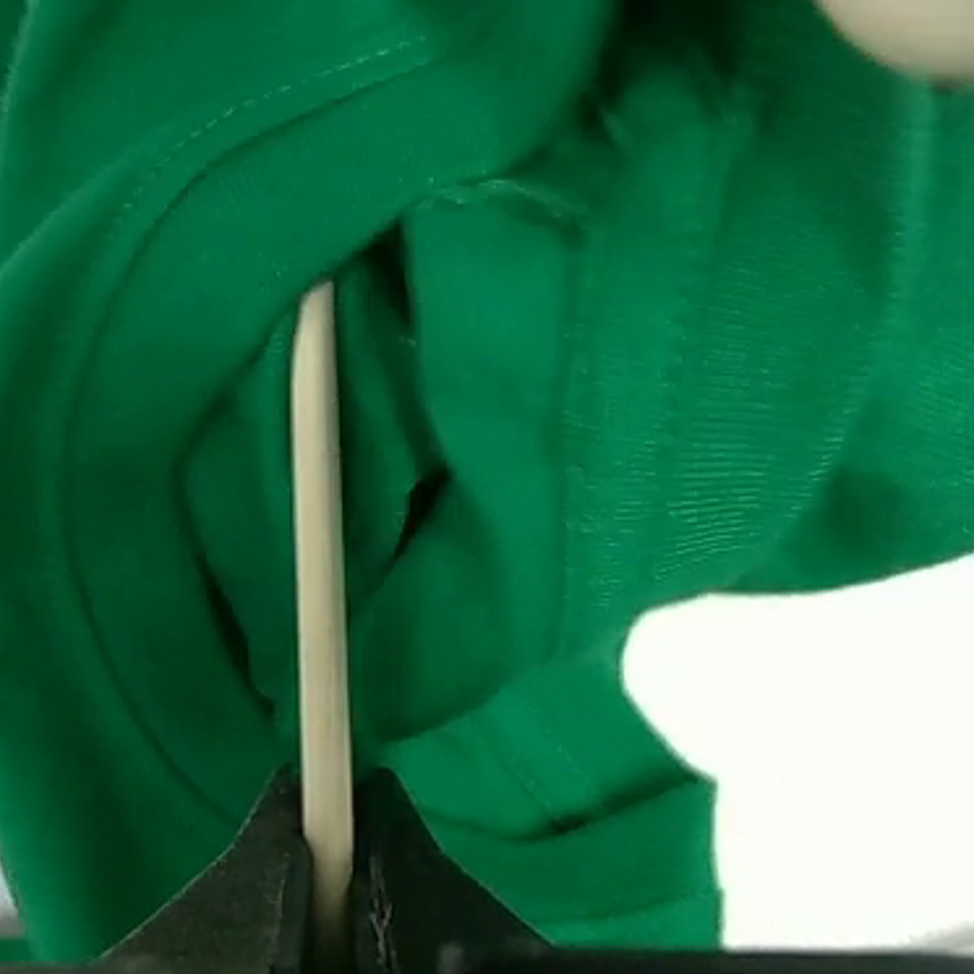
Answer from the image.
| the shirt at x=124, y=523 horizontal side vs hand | left |
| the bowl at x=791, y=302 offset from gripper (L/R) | bowl not visible |
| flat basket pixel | can't see any flat basket |
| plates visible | no |
